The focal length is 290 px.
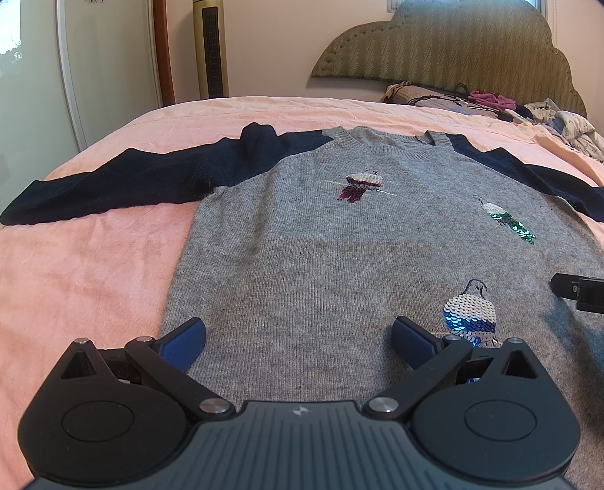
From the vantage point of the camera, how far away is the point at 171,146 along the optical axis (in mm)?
361

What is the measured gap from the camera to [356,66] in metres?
1.185

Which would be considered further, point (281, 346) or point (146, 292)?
point (146, 292)

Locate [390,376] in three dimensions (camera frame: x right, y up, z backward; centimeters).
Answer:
(4.3, -6.3, -12.3)

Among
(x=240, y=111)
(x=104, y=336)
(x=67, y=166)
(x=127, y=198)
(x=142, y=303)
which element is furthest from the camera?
(x=240, y=111)

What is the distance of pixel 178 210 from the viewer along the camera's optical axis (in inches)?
9.15

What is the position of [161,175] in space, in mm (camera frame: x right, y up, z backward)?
(-143, 72, -263)

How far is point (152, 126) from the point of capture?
467mm

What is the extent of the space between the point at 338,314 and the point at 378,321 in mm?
22

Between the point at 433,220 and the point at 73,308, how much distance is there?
0.273m

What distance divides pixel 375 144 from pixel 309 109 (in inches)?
7.73

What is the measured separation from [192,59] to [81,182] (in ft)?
4.273

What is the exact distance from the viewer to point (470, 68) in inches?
44.65

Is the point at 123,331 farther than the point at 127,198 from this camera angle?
No

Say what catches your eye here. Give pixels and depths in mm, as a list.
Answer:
- snag-prone sequin birds (470, 313): 144 mm
- grey sweater (342, 246): 186 mm
- pink bedspread (84, 273): 168 mm

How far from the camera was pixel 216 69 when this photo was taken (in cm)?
102.7

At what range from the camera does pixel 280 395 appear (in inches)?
4.58

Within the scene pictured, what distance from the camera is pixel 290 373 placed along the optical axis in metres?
0.125
